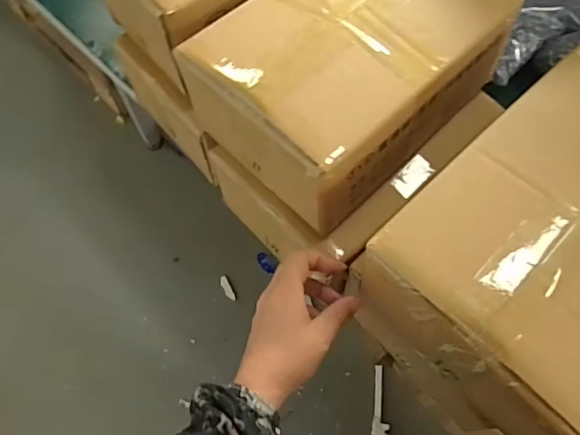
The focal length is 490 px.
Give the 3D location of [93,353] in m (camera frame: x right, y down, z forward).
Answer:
(-0.793, 0.548, 2.073)

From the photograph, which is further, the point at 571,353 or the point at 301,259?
the point at 301,259

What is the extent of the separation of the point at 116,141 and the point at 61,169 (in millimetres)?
236

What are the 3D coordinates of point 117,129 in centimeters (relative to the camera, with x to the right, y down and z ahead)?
(-69.4, -35.7, 202.0)

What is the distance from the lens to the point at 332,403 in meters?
1.169

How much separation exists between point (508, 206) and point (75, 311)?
2.048m

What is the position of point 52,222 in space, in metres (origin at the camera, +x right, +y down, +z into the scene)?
(-0.915, 0.015, 1.968)

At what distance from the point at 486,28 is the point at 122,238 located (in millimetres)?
1971

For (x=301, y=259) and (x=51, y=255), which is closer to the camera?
(x=301, y=259)

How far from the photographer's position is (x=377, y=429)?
1.135 meters

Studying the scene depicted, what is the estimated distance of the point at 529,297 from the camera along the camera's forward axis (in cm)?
28.6

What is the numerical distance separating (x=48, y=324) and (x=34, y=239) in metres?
0.341

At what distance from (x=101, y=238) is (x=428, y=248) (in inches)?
77.92

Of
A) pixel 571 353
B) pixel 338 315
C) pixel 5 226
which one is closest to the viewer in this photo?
pixel 571 353

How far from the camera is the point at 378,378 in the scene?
3.857ft

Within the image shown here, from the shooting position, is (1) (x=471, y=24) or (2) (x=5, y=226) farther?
(2) (x=5, y=226)

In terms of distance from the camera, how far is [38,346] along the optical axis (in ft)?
6.407

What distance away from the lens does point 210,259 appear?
2274 millimetres

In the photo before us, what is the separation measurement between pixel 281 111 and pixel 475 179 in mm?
146

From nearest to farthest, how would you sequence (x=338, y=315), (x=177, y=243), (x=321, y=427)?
(x=338, y=315) < (x=321, y=427) < (x=177, y=243)

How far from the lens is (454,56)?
1.234 feet

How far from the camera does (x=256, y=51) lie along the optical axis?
38.2 centimetres

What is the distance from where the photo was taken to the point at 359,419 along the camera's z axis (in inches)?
45.23
